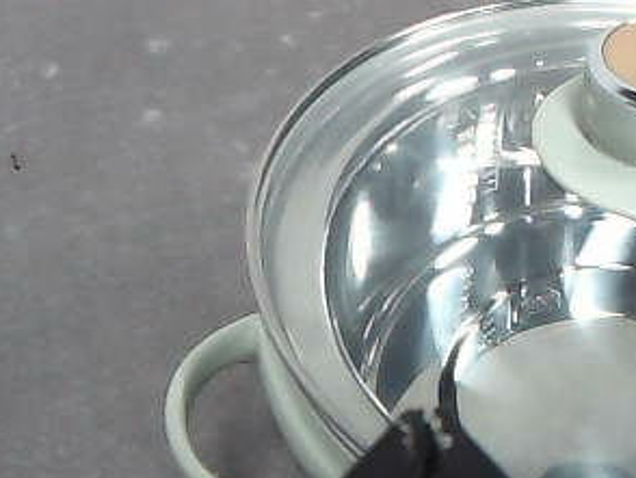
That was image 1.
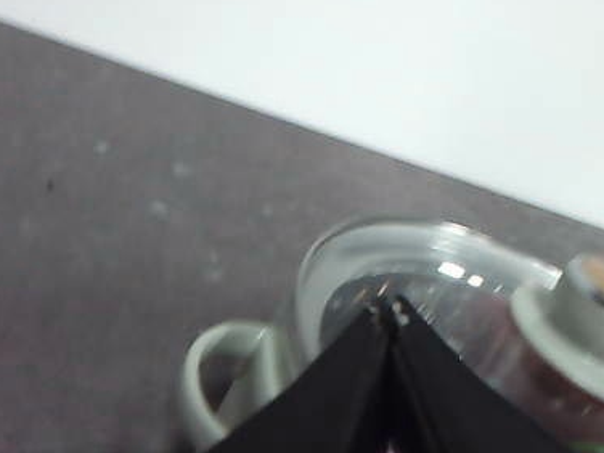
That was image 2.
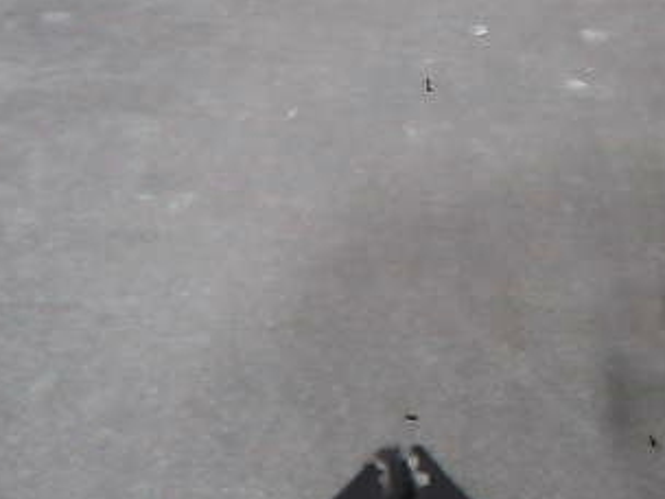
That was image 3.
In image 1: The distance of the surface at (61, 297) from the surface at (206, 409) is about 4.0 inches.
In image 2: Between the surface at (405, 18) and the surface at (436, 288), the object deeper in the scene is the surface at (405, 18).
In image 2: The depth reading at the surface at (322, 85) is 32.3 inches.
